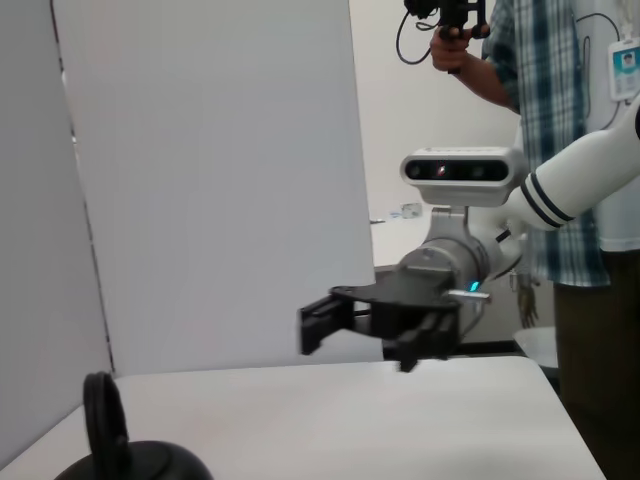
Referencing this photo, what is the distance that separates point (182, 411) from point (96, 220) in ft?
1.026

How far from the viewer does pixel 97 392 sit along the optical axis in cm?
41.8

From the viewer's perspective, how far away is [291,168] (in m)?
0.848

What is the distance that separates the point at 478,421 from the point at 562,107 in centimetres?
62.4

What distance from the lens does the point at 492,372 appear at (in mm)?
770

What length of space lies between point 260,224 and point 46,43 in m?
0.375

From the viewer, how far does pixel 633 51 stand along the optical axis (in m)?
0.944

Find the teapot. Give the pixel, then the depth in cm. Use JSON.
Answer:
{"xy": [135, 462], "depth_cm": 43.6}

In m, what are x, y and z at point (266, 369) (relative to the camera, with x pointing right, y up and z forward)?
(-0.067, -0.182, 0.874)

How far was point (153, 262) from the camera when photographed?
0.892 meters

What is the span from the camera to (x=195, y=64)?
838mm

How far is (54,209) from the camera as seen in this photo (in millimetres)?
808

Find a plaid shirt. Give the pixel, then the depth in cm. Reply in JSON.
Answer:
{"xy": [544, 111], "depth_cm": 107.3}

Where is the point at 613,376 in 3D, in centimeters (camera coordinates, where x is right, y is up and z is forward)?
(55.8, -24.9, 114.5)

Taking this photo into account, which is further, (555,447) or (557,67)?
(557,67)

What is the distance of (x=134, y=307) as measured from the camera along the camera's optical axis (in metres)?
0.907

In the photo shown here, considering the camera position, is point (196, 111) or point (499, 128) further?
point (499, 128)

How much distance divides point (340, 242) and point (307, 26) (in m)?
0.295

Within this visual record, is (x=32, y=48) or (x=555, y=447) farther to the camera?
(x=32, y=48)
